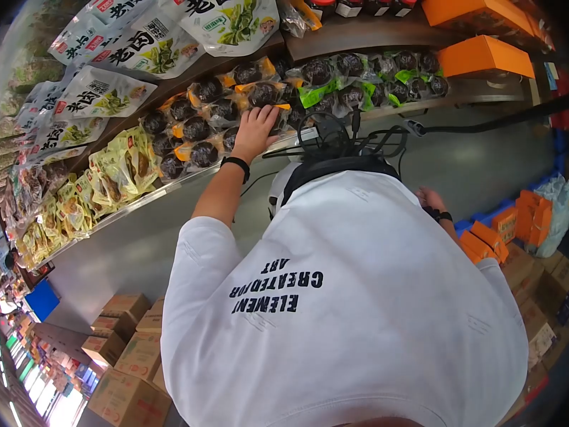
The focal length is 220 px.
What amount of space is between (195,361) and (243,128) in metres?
0.51

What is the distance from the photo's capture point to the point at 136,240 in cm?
143.6

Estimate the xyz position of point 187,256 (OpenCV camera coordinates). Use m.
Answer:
(-0.133, 0.058, 0.275)

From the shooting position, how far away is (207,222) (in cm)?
32.5

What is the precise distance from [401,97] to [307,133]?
331 mm

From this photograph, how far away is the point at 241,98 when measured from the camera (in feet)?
1.86

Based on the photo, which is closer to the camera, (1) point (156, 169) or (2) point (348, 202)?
(2) point (348, 202)

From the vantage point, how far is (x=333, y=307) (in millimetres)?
165

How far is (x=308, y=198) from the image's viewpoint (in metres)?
0.34

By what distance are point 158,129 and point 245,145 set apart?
1.012 ft

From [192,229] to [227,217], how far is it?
7.0 cm

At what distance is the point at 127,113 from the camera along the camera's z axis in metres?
0.47

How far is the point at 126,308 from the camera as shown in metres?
1.52

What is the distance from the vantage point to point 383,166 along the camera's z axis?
0.34 meters

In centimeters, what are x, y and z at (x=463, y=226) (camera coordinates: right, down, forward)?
(136.2, 8.8, 124.0)

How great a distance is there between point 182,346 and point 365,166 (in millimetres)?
340

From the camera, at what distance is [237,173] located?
0.44 m

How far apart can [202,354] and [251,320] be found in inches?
2.28

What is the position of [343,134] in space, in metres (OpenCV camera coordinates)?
(0.179, -0.240, 0.618)
